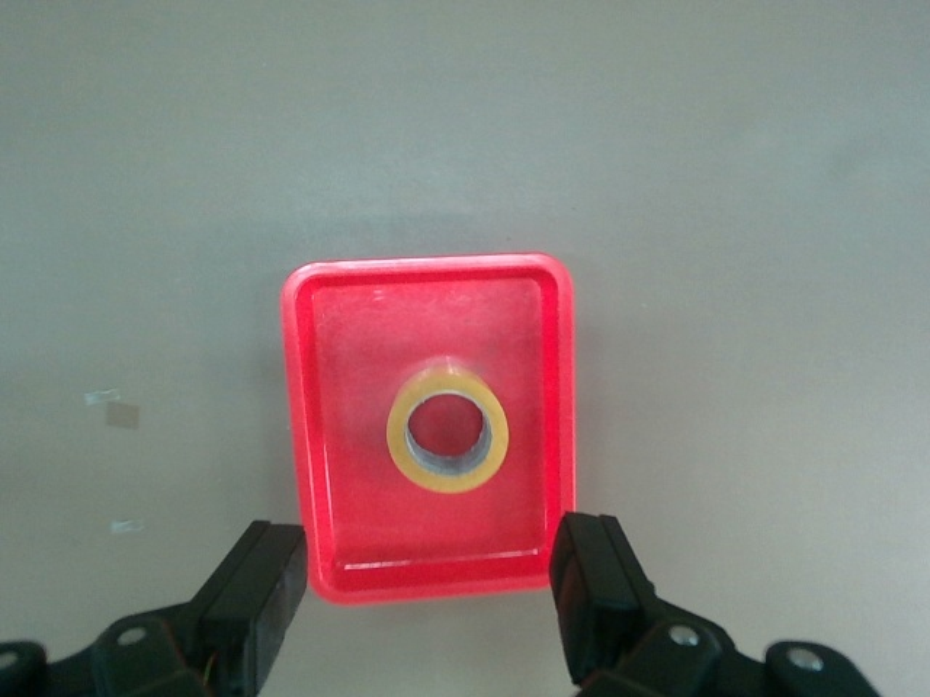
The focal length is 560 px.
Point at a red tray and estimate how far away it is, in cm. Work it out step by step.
Pixel: (441, 497)
Endpoints: (425, 259), (439, 595)
Size in the image = √((439 - 425)² + (595 - 259)²) = 336 px
True size ≈ 33.1 cm
Distance = focal length · true size / size in the image = 560 · 33.1 / 336 = 55.2 cm
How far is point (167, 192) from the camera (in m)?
0.502
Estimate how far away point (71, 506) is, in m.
0.541
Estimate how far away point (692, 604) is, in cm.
61.4
